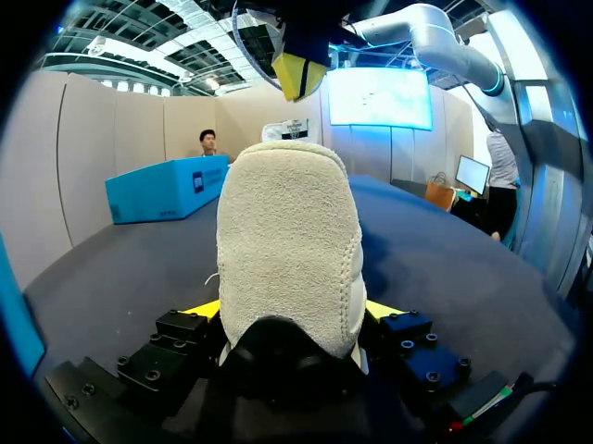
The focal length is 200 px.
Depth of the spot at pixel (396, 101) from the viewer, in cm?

That's 142 cm.

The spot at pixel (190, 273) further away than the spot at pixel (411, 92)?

nope

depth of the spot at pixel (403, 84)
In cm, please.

That's 131 cm.

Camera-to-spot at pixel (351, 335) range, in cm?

8 cm.

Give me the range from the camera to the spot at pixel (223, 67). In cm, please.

Roughly 340 cm.

